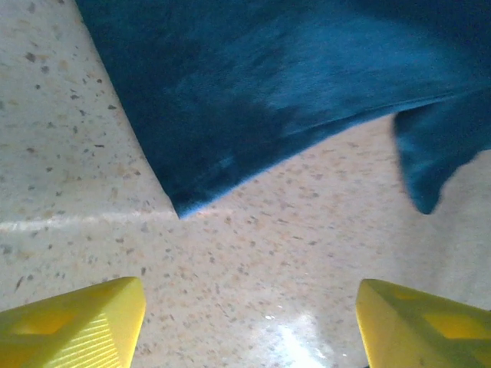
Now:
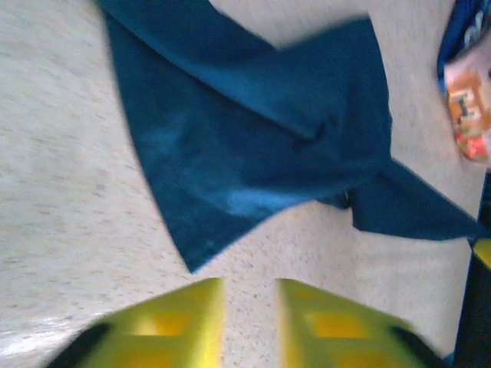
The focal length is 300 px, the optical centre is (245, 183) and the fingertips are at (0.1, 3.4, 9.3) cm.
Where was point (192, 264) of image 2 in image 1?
[182, 200]
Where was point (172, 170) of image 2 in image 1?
out of view
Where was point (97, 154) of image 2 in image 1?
out of view
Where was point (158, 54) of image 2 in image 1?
out of view
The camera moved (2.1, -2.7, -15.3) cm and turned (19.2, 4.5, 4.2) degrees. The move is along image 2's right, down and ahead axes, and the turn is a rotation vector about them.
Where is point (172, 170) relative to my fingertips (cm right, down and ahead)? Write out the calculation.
Same point in image 1: out of view, so can't triangulate
Depth ≈ 25.7 cm
Right of the camera = (x - centre x) × depth / focal length = (172 - 245) × 25.7 / 300 = -6.3 cm
Down from the camera = (y - centre y) × depth / focal length = (170 - 183) × 25.7 / 300 = -1.1 cm
From the fingertips = (right, down, depth) - fingertips = (-6.3, -1.1, 25.7) - (0.1, 3.4, 9.3) = (-6.4, -4.5, 16.4) cm
Would the fingertips close on that exact spot? no
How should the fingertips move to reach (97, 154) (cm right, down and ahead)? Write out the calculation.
Same point in image 1: out of view, so can't triangulate
Depth ≈ 22.6 cm
Right of the camera ≈ -11.3 cm
Down from the camera ≈ -2.2 cm
From the fingertips = (right, down, depth) - fingertips = (-11.3, -2.2, 22.6) - (0.1, 3.4, 9.3) = (-11.4, -5.6, 13.3) cm
Would the fingertips close on that exact spot? no
